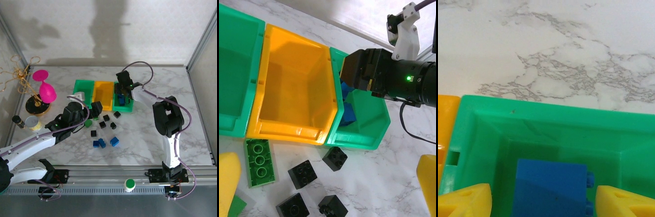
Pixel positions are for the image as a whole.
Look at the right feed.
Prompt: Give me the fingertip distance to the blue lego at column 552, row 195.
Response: About 8 millimetres from the blue lego at column 552, row 195.

